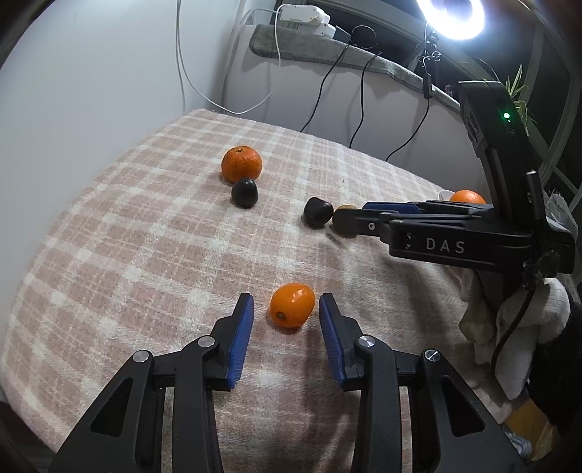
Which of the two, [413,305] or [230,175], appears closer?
[413,305]

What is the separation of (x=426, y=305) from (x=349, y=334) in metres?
0.117

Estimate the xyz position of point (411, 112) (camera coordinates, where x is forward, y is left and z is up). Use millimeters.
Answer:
(418, -307, 316)

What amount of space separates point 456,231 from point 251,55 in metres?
0.533

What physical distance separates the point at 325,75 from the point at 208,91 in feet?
0.849

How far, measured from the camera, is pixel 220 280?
5.26 inches

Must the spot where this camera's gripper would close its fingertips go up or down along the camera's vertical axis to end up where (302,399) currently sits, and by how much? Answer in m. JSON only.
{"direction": "down", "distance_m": 0.047}

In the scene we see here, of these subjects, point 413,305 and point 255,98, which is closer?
point 413,305

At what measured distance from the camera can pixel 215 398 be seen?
8.6cm

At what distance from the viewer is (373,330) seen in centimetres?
13.2

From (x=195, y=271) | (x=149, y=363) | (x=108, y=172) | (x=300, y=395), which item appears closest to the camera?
(x=149, y=363)

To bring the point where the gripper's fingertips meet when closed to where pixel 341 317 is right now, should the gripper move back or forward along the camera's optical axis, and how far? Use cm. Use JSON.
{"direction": "back", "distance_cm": 3.3}

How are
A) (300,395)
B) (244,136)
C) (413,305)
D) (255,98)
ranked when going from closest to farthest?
(300,395) → (413,305) → (244,136) → (255,98)

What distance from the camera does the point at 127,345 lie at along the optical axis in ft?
0.291

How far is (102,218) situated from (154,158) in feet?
0.334

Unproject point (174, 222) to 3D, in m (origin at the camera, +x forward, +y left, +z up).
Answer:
(0.154, 0.085, 0.015)

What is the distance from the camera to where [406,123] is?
44.2 centimetres

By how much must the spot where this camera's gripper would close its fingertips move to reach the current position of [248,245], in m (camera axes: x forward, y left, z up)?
(0.027, 0.027, 0.032)

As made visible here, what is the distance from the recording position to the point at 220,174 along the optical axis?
8.33 inches

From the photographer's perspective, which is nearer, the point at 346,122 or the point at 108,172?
the point at 108,172

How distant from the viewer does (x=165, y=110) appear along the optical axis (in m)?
0.261

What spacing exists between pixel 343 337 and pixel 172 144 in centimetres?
27.3

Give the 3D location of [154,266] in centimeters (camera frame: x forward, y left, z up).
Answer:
(12.6, 8.6, -1.6)

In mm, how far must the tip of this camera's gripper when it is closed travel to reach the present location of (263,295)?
15

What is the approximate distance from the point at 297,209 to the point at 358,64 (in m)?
0.418

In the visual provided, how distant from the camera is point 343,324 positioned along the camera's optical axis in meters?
0.092

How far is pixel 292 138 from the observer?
0.311m
